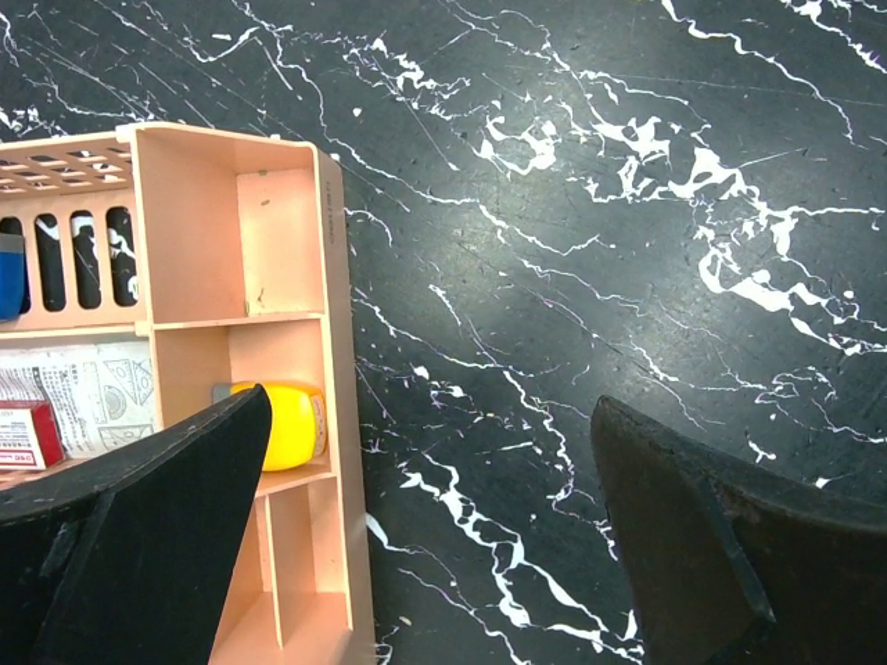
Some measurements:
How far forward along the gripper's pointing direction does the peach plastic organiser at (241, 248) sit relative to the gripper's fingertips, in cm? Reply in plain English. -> In the pointing direction, the distance still to close between the jaws and the peach plastic organiser is 15.2 centimeters.
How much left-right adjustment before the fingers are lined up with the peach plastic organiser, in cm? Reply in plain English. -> Seen from the wrist camera, the peach plastic organiser is offset from the fingertips by 10.7 centimeters to the left.
